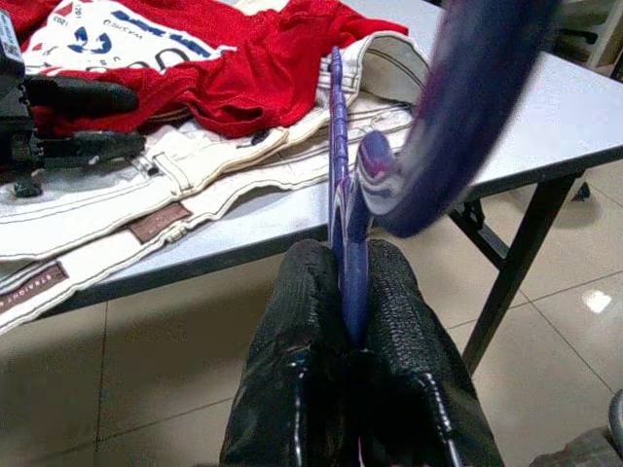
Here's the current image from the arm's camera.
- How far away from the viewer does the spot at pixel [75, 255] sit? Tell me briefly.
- The spot at pixel [75, 255] has a depth from the camera of 0.237 m.
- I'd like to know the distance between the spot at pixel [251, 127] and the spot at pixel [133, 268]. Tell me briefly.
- Between the spot at pixel [251, 127] and the spot at pixel [133, 268], the distance is 0.132 m.
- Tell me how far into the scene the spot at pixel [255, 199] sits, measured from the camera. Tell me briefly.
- From the viewpoint of this photo, the spot at pixel [255, 199] is 0.281 m away.
